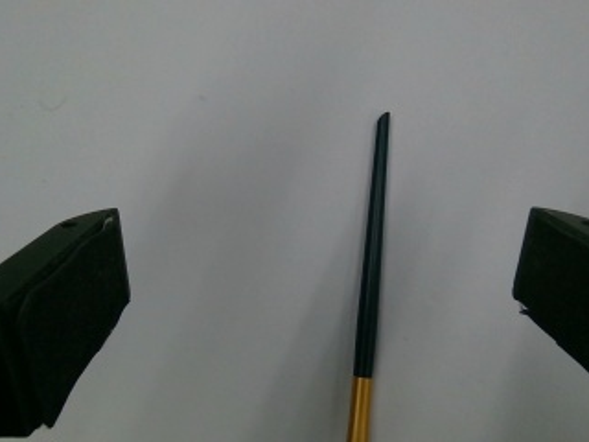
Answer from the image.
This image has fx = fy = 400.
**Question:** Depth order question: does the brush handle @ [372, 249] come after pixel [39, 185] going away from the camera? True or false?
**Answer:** False.

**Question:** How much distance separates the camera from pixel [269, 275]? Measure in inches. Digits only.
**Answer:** 6.7

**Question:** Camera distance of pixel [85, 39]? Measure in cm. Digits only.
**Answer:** 20.4

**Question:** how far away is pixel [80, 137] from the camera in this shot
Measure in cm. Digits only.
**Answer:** 19.5

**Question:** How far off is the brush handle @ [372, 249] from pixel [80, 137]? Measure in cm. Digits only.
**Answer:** 15.0

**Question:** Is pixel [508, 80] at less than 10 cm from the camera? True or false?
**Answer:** False.

